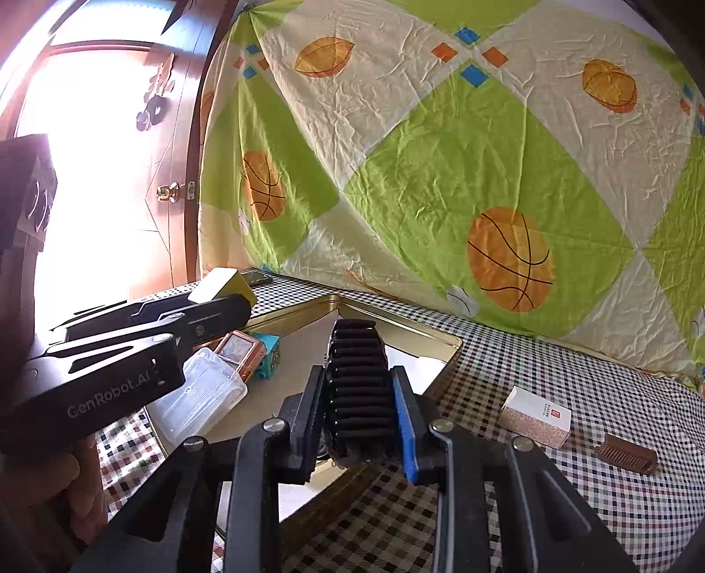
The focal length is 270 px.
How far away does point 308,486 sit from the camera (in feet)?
0.49

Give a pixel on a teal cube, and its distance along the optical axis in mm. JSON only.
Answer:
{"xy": [269, 355], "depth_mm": 249}

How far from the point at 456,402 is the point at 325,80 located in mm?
578

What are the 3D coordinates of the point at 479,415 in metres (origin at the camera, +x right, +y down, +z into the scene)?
(0.124, 0.113, 0.235)

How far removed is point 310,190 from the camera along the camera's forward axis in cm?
49.8

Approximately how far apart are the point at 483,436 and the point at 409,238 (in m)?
0.33

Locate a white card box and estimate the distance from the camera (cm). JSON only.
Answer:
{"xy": [535, 417], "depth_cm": 19.5}

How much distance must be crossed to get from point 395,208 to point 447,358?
26.3cm

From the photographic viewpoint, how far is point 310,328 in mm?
350

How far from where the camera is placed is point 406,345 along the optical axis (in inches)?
12.88

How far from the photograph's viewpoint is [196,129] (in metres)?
0.55

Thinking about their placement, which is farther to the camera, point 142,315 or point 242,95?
point 242,95

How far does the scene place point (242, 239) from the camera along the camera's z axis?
0.62m

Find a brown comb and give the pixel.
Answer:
[625, 452]

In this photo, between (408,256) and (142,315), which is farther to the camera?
(408,256)

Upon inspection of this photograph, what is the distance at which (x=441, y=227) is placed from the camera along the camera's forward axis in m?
0.40

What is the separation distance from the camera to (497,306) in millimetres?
400

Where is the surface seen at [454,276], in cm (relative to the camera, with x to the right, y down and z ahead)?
(16.2, -4.5, 42.0)

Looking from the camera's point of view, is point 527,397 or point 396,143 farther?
point 396,143

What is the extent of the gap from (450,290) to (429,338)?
0.546 feet
